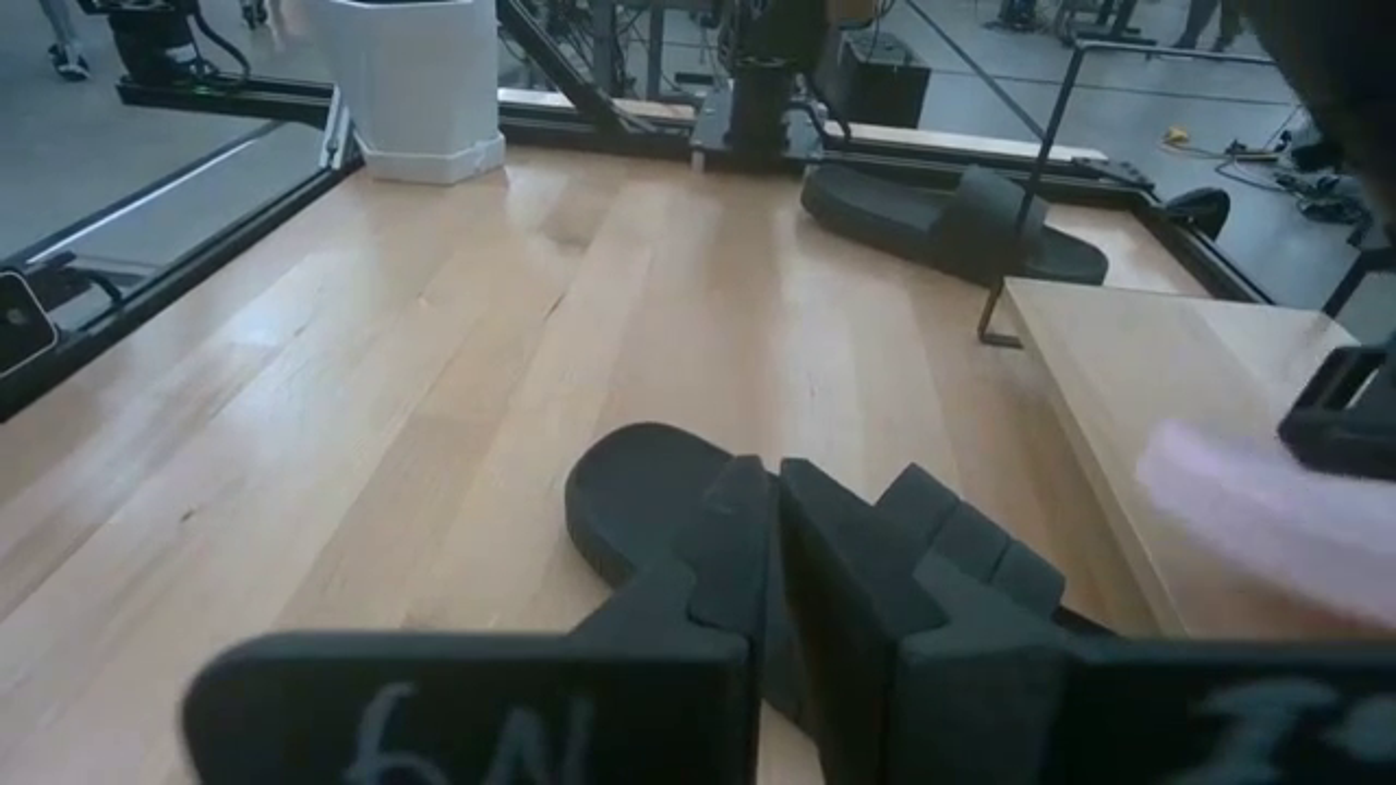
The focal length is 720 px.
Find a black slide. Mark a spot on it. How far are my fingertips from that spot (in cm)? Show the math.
Where the fingertips would meet: at (765, 512), depth ~ 10.9 cm
Black slide: at (947, 232), depth ~ 52.3 cm
Ahead = object depth - fingertip depth = 52.3 - 10.9 = 41.4 cm
Right of the fingertips ~ 17.4 cm
Down from the fingertips ~ -13.5 cm
Total distance = sqrt(ahead**2 + right**2 + down**2) = sqrt(41.4**2 + 17.4**2 + (-13.5)**2) = 46.9 cm
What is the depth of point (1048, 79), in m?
3.870
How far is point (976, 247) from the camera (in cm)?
51.4
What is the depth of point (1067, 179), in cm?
67.9
